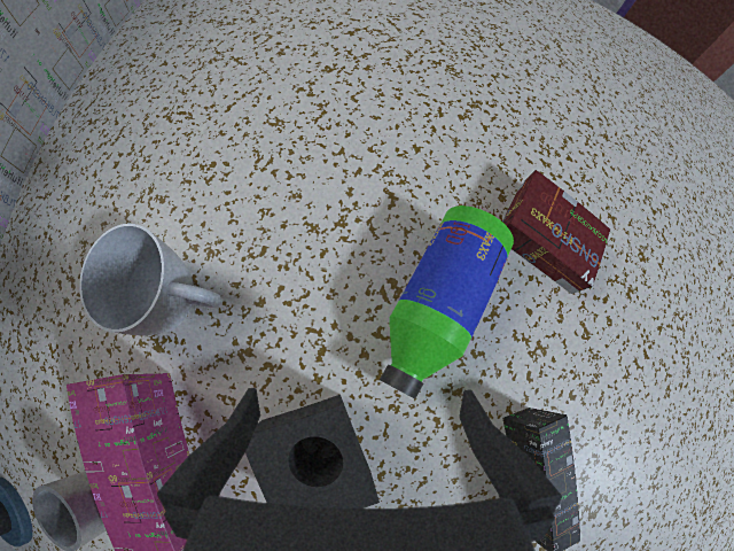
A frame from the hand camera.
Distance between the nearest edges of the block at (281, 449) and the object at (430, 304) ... 0.031 metres
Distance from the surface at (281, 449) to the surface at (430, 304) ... 0.135 metres
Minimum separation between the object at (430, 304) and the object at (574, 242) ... 0.019 metres
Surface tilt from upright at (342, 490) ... 90°
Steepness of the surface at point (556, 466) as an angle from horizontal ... 0°
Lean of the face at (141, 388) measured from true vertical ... 0°
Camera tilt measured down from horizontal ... 76°
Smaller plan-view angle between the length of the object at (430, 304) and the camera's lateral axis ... 60°
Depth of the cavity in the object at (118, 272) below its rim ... 0.062 metres
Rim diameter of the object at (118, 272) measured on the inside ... 0.078 metres
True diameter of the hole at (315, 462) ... 0.034 metres
